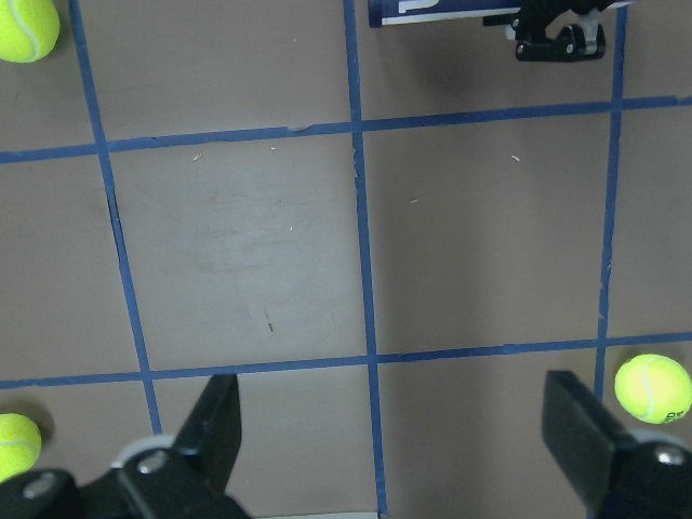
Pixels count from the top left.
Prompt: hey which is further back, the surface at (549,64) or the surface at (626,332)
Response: Farther: the surface at (626,332)

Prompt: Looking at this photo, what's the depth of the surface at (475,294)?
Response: It's about 51.2cm away.

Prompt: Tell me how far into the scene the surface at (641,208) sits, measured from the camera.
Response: That's 48.9cm.

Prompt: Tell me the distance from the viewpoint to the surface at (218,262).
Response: About 50.2cm.

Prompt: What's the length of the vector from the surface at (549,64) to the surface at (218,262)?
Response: ~36.1cm

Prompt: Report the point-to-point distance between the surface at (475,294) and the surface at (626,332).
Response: That's roughly 16.6cm.

